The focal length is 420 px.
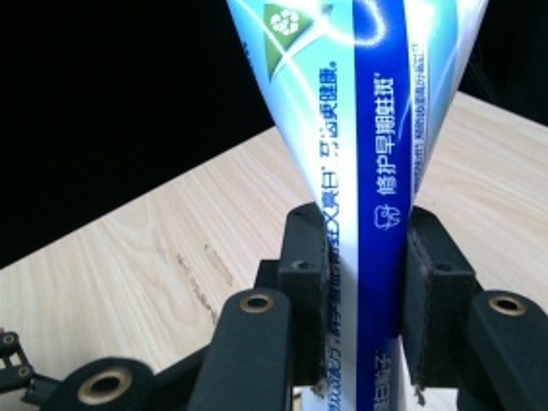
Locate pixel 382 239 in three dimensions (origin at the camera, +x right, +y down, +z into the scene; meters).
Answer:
(0.022, 0.007, 0.084)

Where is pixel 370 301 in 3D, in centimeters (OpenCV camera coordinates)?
(2.0, 2.0, 8.6)

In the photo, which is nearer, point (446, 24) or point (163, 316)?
point (446, 24)

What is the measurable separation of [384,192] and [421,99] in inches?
0.77

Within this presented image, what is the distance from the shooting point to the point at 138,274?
371mm

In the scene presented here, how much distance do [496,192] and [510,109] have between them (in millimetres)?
1154

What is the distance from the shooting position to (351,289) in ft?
0.284

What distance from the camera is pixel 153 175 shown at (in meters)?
0.578

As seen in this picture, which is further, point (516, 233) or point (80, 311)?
point (80, 311)

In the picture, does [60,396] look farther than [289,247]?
No

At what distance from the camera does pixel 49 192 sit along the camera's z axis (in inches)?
20.71

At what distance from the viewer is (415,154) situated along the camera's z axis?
3.25 inches

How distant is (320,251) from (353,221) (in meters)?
0.011

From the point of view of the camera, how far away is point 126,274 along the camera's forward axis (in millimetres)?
375

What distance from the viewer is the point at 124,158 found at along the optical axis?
550 millimetres

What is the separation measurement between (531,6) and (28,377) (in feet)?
4.372

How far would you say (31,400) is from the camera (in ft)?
0.881

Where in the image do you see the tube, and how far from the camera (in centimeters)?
(363, 167), 8.3 centimeters
